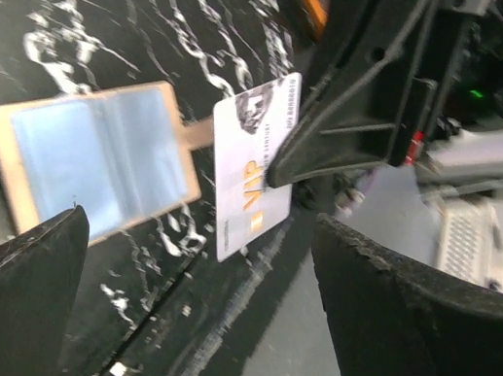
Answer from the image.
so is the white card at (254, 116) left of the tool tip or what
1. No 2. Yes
1
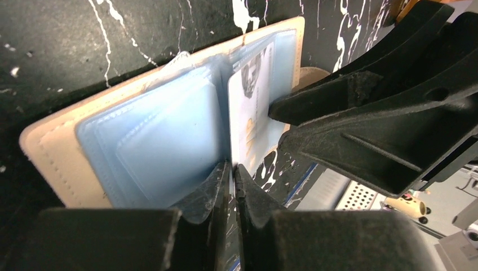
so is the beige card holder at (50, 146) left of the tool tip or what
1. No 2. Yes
2
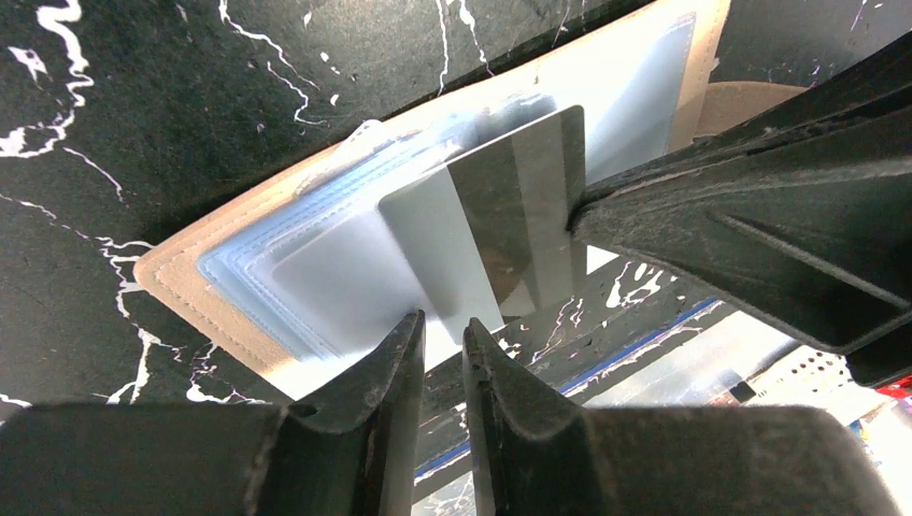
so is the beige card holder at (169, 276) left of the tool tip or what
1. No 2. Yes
2
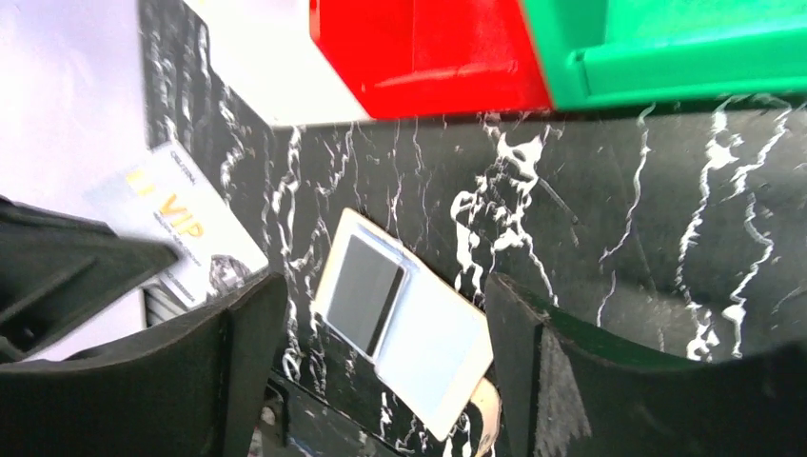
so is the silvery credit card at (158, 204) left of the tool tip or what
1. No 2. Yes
2
